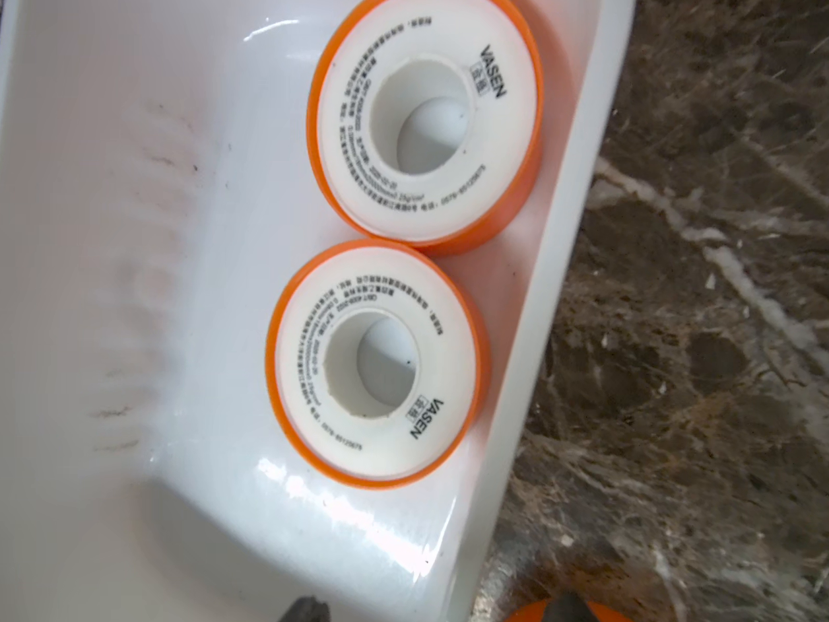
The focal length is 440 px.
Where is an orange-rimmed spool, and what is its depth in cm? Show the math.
Pixel: (435, 38)
Opposite edges: (307, 113), (541, 113)
Span in pixels = 541 - 307 = 234 px
Actual span ≈ 7.2 cm
Distance = focal length · actual span / span in pixels = 440 · 7.2 / 234 = 13.5 cm
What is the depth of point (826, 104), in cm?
12.5
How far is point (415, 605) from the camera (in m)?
0.157
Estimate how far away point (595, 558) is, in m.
0.147
